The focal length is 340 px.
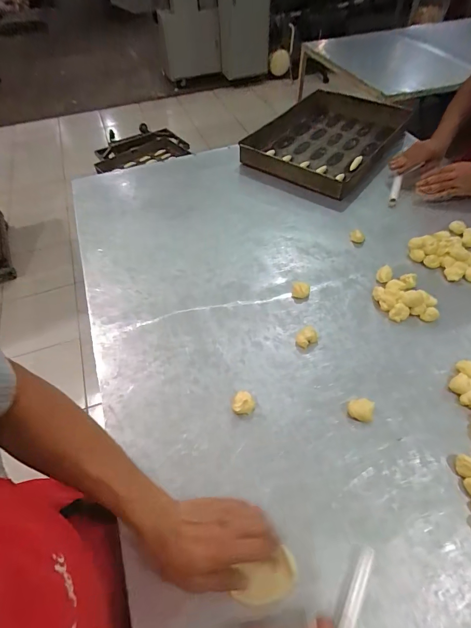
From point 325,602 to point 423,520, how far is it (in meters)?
0.173

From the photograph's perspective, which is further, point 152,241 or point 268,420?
point 152,241

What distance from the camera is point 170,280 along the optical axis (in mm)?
764

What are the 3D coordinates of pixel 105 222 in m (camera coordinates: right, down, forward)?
(-0.343, -0.241, 0.883)

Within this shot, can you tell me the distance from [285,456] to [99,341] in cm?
41.3

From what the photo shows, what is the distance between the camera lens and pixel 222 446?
1.758 ft

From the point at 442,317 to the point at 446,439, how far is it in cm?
25.4

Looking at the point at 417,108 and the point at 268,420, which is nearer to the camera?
the point at 268,420

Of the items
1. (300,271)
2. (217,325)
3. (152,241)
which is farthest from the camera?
(152,241)

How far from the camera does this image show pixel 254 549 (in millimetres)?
398

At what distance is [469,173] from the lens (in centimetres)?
84.5

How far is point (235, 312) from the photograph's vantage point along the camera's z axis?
0.704 metres

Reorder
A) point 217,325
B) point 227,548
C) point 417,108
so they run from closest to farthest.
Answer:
point 227,548 < point 217,325 < point 417,108

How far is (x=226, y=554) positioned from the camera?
0.394m

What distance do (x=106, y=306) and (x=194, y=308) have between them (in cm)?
19.2

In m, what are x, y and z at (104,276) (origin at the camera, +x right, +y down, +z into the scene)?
(-0.299, -0.084, 0.764)

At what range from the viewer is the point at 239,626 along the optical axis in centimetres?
41.0

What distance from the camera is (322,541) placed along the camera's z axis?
0.456 m

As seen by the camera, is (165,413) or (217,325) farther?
(217,325)

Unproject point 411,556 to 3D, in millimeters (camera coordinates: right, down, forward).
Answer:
(232, 319, 442)

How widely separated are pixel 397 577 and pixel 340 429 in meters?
0.194

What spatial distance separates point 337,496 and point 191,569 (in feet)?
0.737

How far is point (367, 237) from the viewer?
834mm
